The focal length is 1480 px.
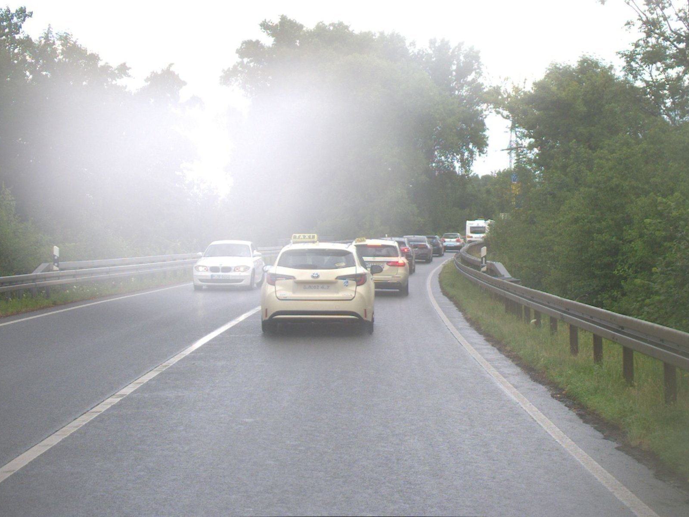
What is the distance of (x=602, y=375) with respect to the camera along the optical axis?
620 inches

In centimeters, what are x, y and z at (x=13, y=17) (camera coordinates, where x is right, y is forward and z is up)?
(-1299, 5801, 939)

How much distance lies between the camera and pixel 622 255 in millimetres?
25708

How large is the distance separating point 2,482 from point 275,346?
11.0m

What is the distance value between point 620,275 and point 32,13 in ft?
126

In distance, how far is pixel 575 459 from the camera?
10.3 metres

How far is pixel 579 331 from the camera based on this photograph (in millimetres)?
21583

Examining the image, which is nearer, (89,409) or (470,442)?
(470,442)

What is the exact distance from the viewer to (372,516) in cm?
820

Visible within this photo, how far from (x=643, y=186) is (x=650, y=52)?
551 inches

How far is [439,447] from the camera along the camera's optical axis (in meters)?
11.0

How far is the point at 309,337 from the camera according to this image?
73.4 feet

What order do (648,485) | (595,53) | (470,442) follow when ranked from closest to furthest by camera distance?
1. (648,485)
2. (470,442)
3. (595,53)

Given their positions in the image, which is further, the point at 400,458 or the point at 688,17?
the point at 688,17

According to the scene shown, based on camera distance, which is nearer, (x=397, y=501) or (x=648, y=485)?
(x=397, y=501)

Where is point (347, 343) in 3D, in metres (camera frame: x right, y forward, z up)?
(0.04, 21.46, -1.22)

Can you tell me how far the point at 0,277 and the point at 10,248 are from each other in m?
3.35

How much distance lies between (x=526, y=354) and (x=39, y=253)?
2248cm

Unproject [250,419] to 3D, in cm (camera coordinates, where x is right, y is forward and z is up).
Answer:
(-79, 1238, -134)

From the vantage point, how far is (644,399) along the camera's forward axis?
1313 centimetres

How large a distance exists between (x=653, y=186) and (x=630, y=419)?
13314 mm

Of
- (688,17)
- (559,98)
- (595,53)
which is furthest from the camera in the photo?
(595,53)

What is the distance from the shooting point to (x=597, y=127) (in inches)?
1940
